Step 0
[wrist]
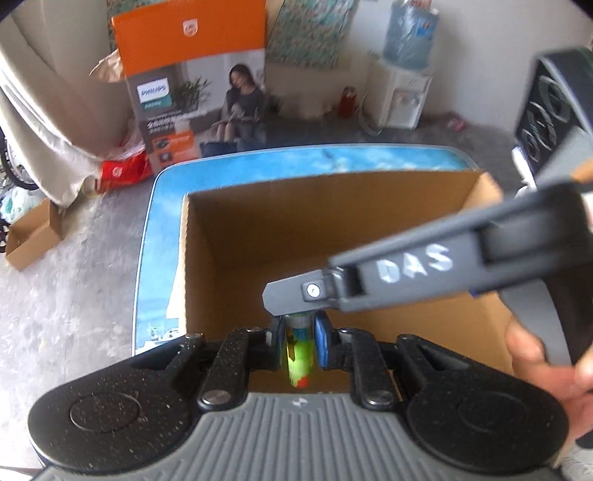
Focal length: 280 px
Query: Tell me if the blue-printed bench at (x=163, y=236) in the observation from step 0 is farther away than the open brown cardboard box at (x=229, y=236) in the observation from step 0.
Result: yes
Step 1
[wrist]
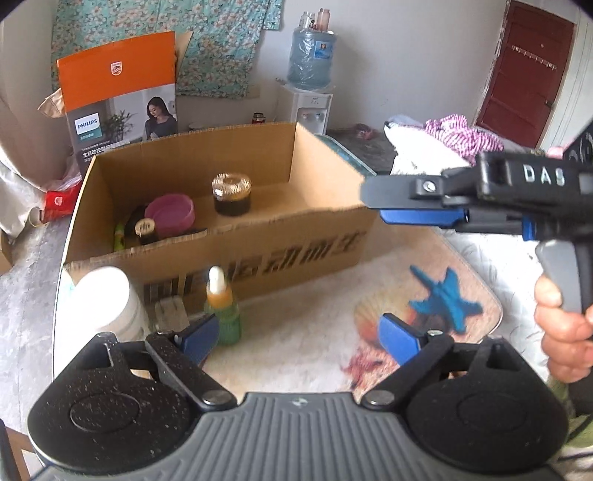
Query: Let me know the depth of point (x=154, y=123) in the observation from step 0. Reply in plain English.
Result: Roughly 0.765 m from the viewpoint.
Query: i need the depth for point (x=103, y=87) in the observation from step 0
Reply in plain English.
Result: The camera is 0.859 m from point (x=103, y=87) in the observation from step 0.
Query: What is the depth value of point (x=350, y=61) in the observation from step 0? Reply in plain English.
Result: Point (x=350, y=61) in the observation from step 0 sits about 1.282 m away.
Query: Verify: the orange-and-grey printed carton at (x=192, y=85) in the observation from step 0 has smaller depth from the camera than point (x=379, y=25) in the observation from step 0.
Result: yes
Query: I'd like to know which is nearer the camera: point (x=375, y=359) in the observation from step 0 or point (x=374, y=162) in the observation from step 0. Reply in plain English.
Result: Pretty sure it's point (x=375, y=359) in the observation from step 0.
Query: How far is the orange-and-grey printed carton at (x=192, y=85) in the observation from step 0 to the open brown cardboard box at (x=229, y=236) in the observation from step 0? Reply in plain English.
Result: About 0.732 m apart.
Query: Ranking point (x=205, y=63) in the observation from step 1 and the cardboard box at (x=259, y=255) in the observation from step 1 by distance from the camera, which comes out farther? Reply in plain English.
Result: point (x=205, y=63) in the observation from step 1
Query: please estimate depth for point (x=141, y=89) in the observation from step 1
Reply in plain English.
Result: Maybe 0.758 m.
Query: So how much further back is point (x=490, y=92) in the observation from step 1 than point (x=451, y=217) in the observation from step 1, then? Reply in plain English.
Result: 1.915 m.
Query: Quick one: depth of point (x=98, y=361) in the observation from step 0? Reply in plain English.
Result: Roughly 0.636 m.
